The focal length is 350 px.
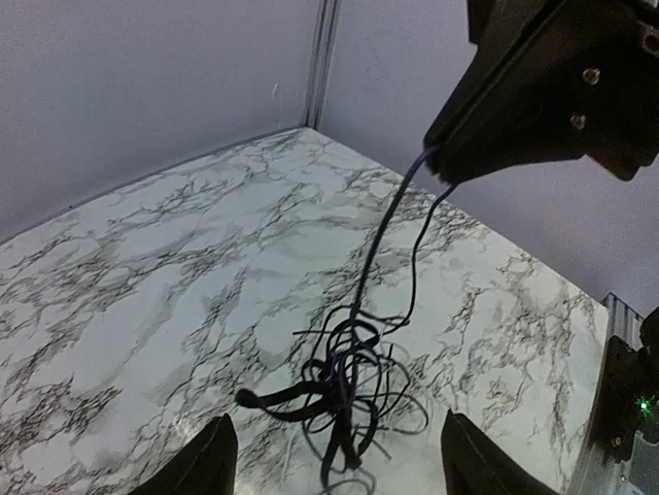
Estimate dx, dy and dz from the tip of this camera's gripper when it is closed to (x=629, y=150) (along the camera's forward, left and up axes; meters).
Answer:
(0.005, -0.114, 0.094)

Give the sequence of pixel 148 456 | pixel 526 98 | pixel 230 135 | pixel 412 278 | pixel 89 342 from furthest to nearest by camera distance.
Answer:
pixel 230 135 → pixel 412 278 → pixel 89 342 → pixel 148 456 → pixel 526 98

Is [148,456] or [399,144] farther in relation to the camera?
[399,144]

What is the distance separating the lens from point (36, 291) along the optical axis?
30.8 cm

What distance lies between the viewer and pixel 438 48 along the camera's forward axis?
52.0 centimetres

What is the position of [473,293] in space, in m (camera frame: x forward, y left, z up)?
(0.425, -0.178, -0.051)

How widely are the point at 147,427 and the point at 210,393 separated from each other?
0.217ft

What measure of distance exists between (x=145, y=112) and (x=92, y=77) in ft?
0.370

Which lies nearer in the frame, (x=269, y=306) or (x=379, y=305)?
(x=269, y=306)

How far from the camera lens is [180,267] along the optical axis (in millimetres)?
381

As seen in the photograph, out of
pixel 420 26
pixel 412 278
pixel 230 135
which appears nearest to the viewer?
pixel 412 278

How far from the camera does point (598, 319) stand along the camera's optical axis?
426 mm

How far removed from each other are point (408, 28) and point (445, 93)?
0.142 m

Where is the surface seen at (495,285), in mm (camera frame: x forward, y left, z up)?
(445, -221, -43)

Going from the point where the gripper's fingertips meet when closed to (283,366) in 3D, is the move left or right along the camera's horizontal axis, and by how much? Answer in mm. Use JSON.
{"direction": "left", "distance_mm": 50}

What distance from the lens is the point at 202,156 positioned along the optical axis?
1.943 feet

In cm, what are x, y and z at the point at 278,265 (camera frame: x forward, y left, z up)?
(41.0, 6.8, -1.4)

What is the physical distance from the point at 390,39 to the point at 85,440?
2.423 ft

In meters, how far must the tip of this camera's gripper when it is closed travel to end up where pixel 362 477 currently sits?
0.202

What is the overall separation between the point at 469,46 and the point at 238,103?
1.405 feet

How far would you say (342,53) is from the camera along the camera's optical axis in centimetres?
64.9

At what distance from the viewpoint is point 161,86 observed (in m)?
0.459

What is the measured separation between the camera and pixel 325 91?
722mm

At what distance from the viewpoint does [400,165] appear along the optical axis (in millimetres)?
684

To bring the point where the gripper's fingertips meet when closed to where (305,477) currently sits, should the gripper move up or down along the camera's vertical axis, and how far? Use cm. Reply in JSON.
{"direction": "down", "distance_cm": 12.6}

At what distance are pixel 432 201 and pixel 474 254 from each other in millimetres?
133

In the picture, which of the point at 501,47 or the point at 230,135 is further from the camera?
the point at 230,135
